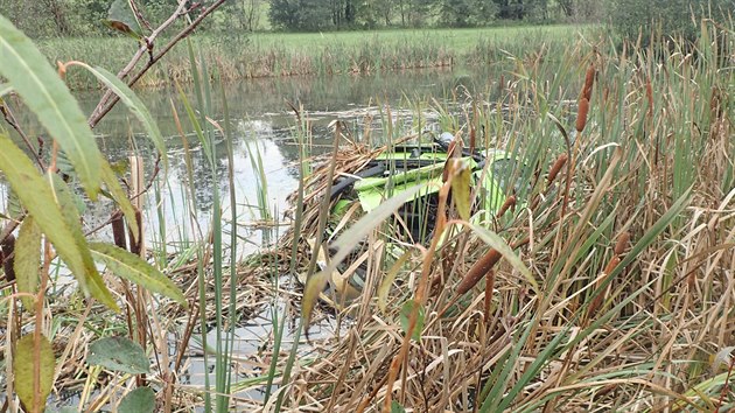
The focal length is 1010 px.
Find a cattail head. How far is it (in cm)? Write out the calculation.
Pixel: (478, 271)
Edge pixels: (457, 294), (497, 251)
Size in pixels = √((497 - 457)² + (294 - 251)²) = 59 px
Real size ≈ 14.0 cm
Depth = focal length × real size / size in pixels = 1010 × 14.0 / 59 = 239.7 cm
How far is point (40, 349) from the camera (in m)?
2.29
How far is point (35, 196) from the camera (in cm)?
200.2
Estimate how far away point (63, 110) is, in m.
1.92
